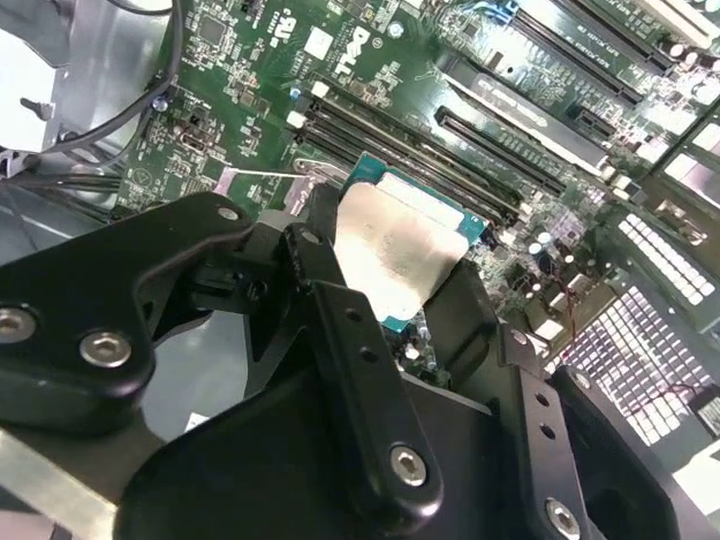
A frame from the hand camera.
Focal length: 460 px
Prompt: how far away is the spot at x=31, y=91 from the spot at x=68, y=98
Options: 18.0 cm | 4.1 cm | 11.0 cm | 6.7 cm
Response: 11.0 cm

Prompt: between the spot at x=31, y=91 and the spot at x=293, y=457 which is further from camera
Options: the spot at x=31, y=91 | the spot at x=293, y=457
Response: the spot at x=31, y=91

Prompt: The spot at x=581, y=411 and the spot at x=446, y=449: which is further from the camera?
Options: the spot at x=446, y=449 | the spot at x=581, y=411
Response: the spot at x=581, y=411

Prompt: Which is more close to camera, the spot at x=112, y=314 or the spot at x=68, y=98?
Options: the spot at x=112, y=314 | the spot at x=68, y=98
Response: the spot at x=112, y=314

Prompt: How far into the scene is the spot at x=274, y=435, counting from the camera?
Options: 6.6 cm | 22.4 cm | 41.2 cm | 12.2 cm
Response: 6.6 cm

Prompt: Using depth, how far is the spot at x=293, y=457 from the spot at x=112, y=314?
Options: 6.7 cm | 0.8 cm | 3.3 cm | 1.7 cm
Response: 3.3 cm

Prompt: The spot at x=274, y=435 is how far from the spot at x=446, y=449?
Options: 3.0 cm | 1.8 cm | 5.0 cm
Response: 3.0 cm

